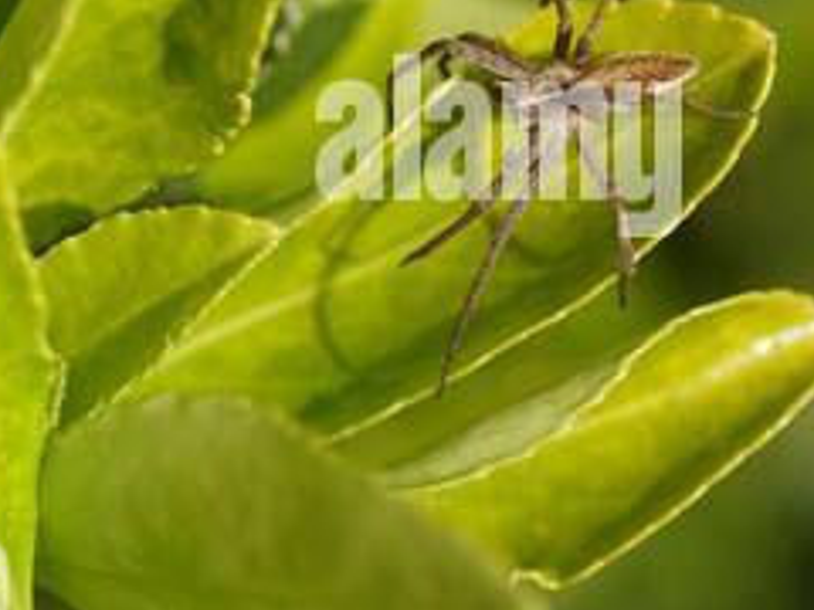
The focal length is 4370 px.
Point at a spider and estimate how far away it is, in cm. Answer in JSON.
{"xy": [534, 103], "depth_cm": 26.6}
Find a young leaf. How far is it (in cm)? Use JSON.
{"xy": [415, 310], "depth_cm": 26.2}
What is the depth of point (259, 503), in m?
0.229
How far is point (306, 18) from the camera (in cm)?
30.2
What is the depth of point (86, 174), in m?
0.248
